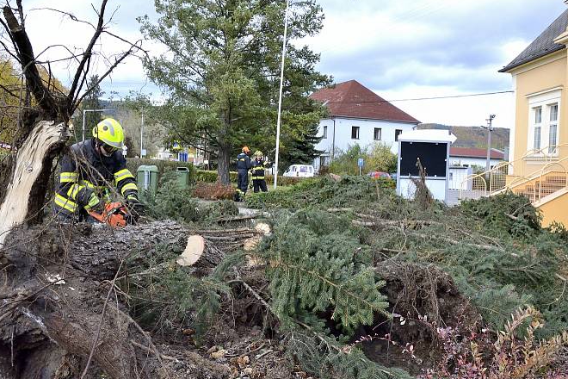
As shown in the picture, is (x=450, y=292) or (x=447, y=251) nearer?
(x=450, y=292)

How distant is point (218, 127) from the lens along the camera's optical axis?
21292 millimetres

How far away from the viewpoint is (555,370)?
8.65 feet

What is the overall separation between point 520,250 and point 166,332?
10.6ft

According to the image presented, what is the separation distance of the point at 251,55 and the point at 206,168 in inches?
690

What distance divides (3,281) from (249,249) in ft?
5.19

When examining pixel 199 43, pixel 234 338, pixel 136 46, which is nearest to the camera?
pixel 136 46

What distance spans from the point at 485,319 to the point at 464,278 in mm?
325

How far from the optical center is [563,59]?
615 inches

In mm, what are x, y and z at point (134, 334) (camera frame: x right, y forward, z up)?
(-788, 2609, -765)

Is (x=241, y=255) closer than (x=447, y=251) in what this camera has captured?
Yes

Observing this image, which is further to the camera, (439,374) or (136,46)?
(136,46)

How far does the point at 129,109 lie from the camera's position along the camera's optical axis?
2232 cm

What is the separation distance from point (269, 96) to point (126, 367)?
20270 mm

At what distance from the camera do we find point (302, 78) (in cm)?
2192

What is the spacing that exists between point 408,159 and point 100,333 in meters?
9.50

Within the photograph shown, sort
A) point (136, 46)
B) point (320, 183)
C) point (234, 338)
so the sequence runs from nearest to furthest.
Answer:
point (136, 46) < point (234, 338) < point (320, 183)

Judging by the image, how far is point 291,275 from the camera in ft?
10.3

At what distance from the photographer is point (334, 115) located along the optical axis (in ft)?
155

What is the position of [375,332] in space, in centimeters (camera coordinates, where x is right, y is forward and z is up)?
(67, 360, -105)

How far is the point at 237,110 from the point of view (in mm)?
20956

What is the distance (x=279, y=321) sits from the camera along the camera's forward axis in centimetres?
337

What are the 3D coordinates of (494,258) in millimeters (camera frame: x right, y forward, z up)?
(1760, 4074, -579)
